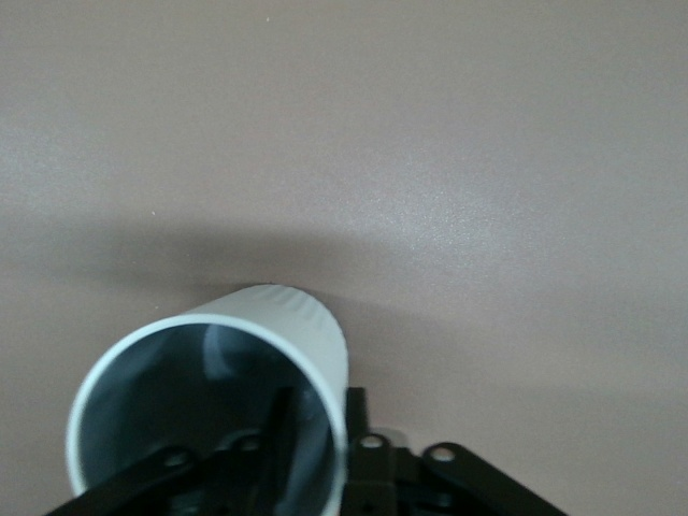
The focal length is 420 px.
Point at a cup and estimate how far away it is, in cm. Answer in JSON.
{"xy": [195, 378], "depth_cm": 18.6}
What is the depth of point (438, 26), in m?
0.203
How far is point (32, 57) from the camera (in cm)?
20.2
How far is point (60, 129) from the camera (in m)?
0.204
